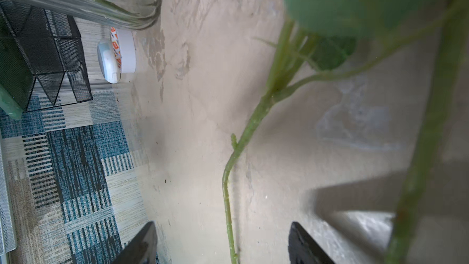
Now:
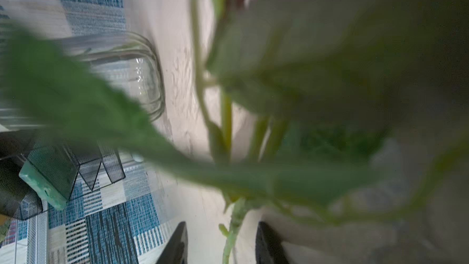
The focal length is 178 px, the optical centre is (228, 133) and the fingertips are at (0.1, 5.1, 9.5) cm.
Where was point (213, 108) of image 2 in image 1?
[225, 14]
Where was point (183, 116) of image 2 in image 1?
[183, 25]
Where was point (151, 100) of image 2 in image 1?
[144, 2]
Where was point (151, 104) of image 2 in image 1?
[144, 7]
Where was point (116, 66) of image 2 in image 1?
out of view
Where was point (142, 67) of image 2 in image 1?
out of view
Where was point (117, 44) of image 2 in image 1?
out of view
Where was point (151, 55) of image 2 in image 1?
out of view
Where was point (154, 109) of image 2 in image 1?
[146, 15]
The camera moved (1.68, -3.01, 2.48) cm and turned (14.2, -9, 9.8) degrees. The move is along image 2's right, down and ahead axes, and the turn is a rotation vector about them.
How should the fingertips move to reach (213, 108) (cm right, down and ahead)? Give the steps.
In image 1: (225, 14)
Lens distortion: small, but non-square pixels can throw off triangulation
Depth ≈ 11.4 cm
Right of the camera = (x - centre x) × depth / focal length = (213 - 228) × 11.4 / 178 = -1.0 cm
Down from the camera = (y - centre y) × depth / focal length = (108 - 133) × 11.4 / 178 = -1.6 cm
From the fingertips = (right, down, depth) - fingertips = (-1.0, -1.6, 11.4) - (0.1, 5.1, 9.5) = (-1.1, -6.7, 1.9) cm
Between the fingers? no
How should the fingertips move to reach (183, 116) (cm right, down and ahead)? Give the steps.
In image 1: (183, 25)
Lens distortion: small, but non-square pixels can throw off triangulation
Depth ≈ 17.1 cm
Right of the camera ≈ -4.4 cm
Down from the camera ≈ -1.5 cm
From the fingertips = (right, down, depth) - fingertips = (-4.4, -1.5, 17.1) - (0.1, 5.1, 9.5) = (-4.5, -6.6, 7.6) cm
Between the fingers? no
